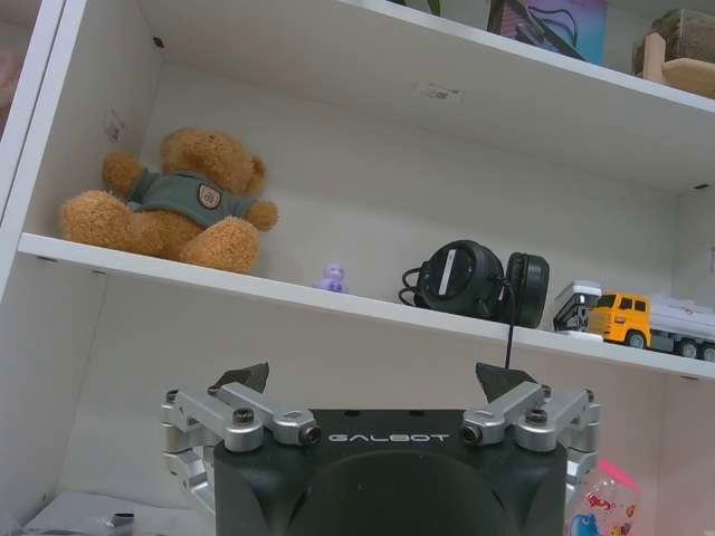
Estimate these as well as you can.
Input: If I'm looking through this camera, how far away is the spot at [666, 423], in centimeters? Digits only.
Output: 77
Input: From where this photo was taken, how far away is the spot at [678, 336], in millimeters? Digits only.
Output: 652
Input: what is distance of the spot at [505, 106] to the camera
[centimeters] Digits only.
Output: 64
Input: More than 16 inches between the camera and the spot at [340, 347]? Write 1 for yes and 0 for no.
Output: 1
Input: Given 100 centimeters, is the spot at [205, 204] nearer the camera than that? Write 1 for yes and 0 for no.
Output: 1
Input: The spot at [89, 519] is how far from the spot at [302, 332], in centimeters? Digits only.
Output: 35
